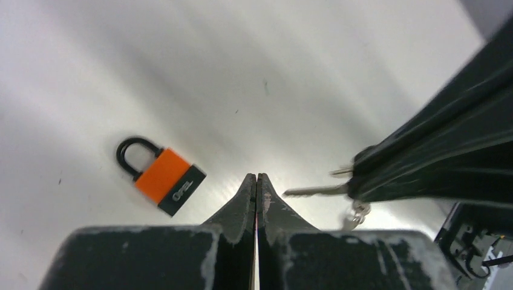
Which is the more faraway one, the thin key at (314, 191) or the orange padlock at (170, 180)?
The thin key

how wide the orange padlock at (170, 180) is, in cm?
Approximately 4.0 cm

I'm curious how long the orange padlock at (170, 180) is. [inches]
Approximately 3.0 in

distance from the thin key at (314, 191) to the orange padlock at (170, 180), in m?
Approximately 0.155 m

